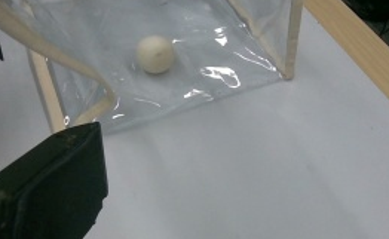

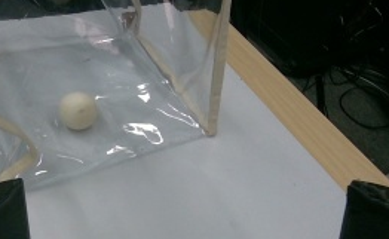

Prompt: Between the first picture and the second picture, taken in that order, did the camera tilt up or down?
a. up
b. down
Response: a

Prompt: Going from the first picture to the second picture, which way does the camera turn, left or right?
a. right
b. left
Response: a

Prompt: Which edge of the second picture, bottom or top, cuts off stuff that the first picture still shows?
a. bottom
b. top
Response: a

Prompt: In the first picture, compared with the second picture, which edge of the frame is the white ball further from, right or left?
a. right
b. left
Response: b

